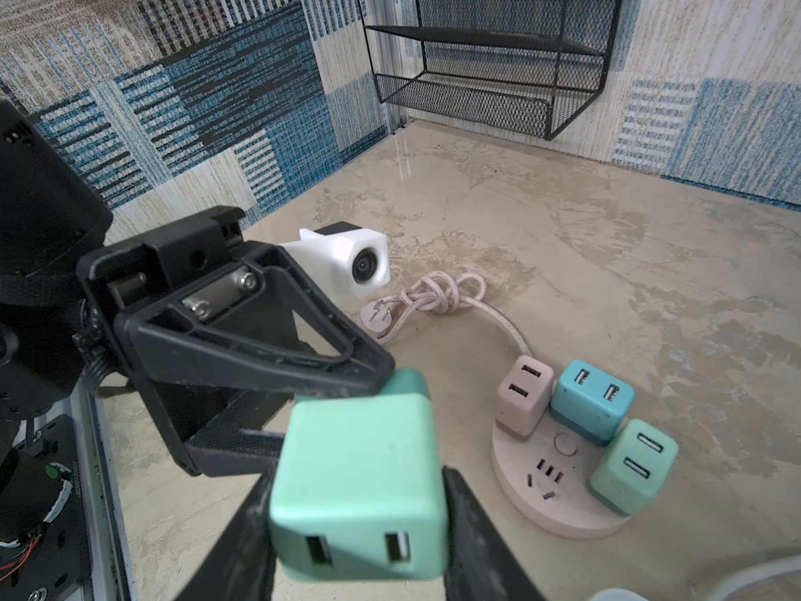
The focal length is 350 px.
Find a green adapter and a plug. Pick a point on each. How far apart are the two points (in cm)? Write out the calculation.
Green adapter: pixel (359, 499), depth ≈ 7.6 cm
Plug: pixel (590, 402), depth ≈ 22.8 cm
Offset in the image plane ≈ 15.3 cm
Depth offset = 22.8 - 7.6 = 15.2 cm
Distance = sqrt(offset in the image plane^2 + depth offset^2) = sqrt(15.3^2 + 15.2^2) = 21.6 cm
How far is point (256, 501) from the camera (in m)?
0.081
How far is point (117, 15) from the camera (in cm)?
46.1
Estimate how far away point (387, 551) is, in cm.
7.7
